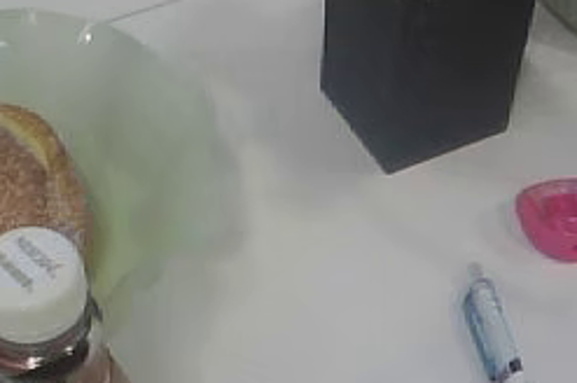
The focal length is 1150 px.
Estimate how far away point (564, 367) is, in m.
0.49
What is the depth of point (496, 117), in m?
0.58
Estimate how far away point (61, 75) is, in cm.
57.1
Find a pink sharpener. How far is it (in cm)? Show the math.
Pixel: (561, 213)
Opposite edges: (562, 180), (562, 260)
Size in pixels = 260 - 180 = 80 px
Physical size: about 3.8 cm
Distance = focal length * physical size / size in pixels = 1150 * 3.8 / 80 = 54.6 cm
